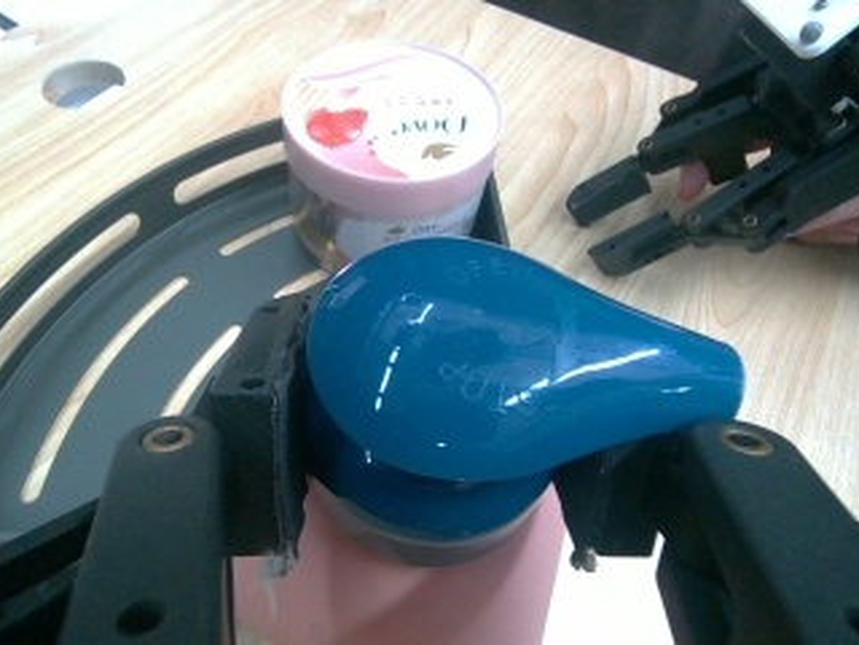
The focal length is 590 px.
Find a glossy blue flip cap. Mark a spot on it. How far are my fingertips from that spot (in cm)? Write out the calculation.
Where the fingertips would meet: pixel (417, 361), depth ≈ 11.4 cm
Glossy blue flip cap: pixel (492, 372), depth ≈ 7.5 cm
Forward = object depth - fingertip depth = 7.5 - 11.4 = -3.9 cm
Right of the fingertips ≈ 0.7 cm
Down from the fingertips ≈ -0.1 cm
Distance = √(forward² + right² + down²) = √((-3.9)² + 0.7² + (-0.1)²) = 4.0 cm
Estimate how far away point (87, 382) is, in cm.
24.9
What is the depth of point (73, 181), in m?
0.32
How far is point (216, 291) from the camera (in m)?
0.28
